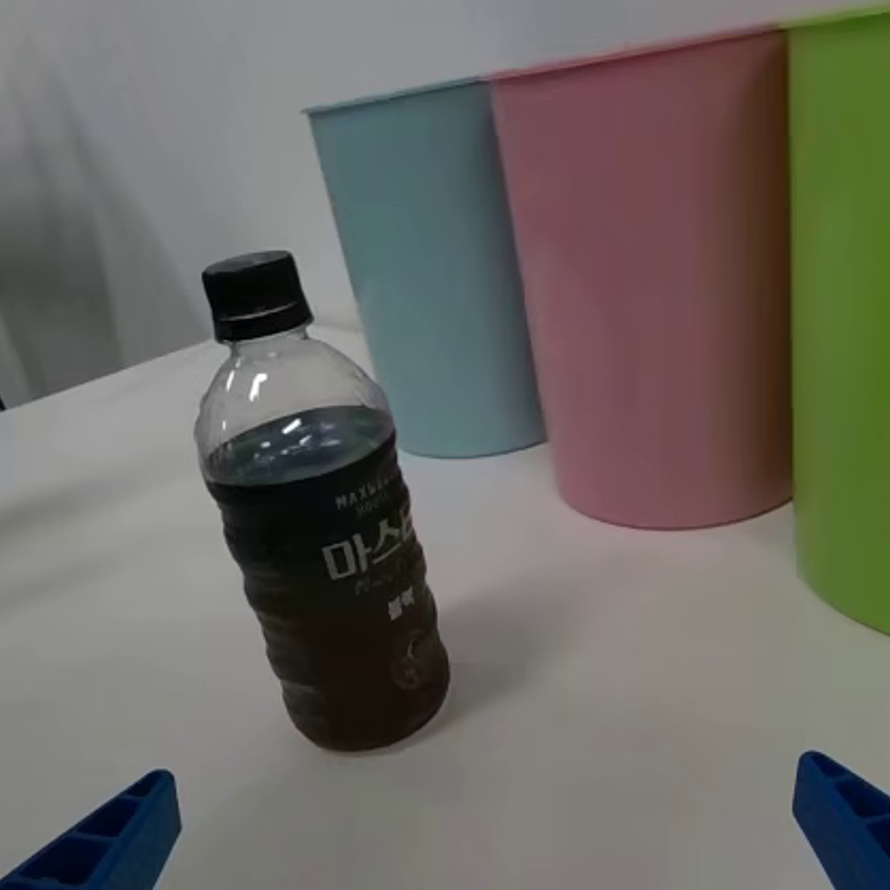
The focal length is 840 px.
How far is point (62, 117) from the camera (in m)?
1.255
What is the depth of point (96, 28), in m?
1.033
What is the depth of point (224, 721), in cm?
36.4
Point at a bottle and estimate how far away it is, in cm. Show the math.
Location: (332, 512)
Endpoints: (225, 523), (402, 479)
Apparent span = √((402 − 225)² + (523 − 479)²) = 182 px
Actual span ≈ 6.2 cm
Depth = focal length × actual span ÷ apparent span = 840 × 6.2 ÷ 182 = 28.6 cm
